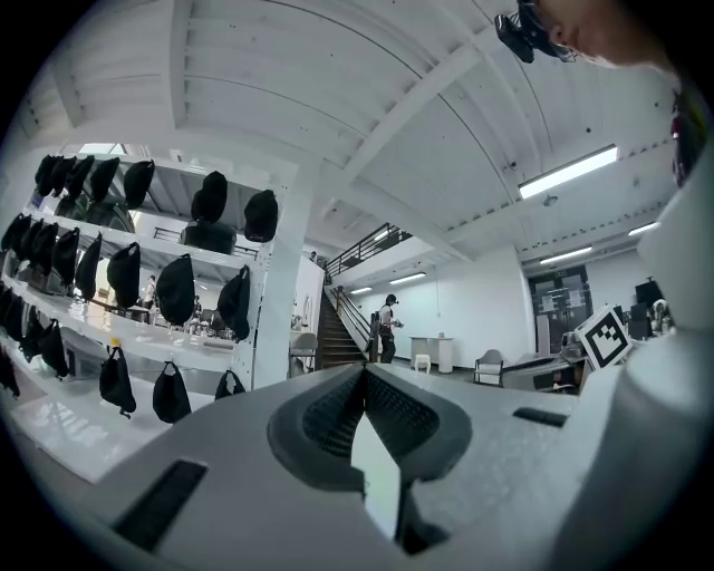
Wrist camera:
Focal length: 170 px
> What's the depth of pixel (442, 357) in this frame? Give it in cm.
about 310.2 centimetres
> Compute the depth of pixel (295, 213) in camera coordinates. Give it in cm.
about 126.9 centimetres
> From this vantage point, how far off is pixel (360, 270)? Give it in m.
about 4.588 metres
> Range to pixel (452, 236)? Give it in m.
about 2.566 metres
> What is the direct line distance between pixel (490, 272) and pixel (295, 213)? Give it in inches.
about 146.8 inches
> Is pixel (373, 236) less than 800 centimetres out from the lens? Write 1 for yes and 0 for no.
1
